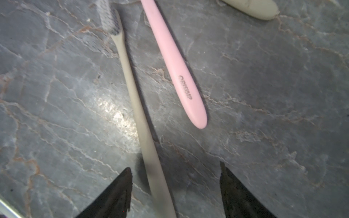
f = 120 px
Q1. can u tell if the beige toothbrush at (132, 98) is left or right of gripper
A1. left

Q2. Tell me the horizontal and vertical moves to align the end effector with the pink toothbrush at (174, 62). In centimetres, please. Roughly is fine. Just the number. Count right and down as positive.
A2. [+0, -7]

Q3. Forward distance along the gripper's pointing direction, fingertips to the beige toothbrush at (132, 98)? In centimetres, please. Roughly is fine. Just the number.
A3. 3

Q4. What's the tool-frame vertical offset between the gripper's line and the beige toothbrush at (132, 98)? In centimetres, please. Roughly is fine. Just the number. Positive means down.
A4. -5

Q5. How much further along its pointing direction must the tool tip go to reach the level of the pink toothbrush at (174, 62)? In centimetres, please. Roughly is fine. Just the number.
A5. 3

